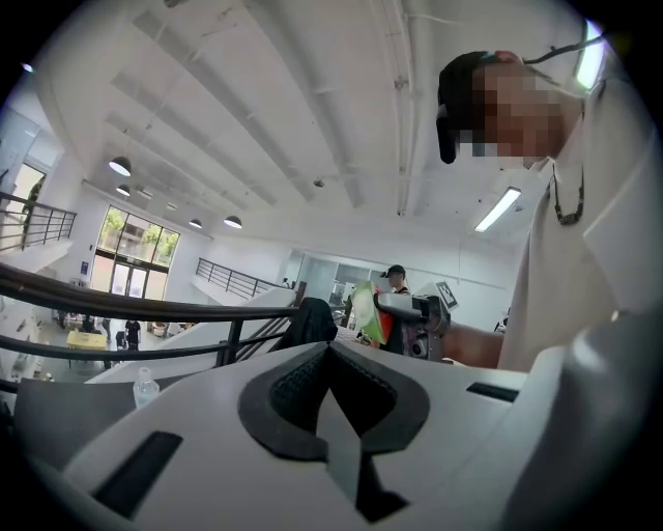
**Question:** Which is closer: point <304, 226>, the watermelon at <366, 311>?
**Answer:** The watermelon at <366, 311>.

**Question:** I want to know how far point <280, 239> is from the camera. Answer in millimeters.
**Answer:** 4976 mm.

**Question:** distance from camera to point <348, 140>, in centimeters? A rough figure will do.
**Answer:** 220 cm.

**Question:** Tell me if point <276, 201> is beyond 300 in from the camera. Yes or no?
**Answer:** No.

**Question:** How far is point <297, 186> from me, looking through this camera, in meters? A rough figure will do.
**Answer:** 3.87 m.

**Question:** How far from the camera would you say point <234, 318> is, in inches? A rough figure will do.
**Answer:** 30 in.

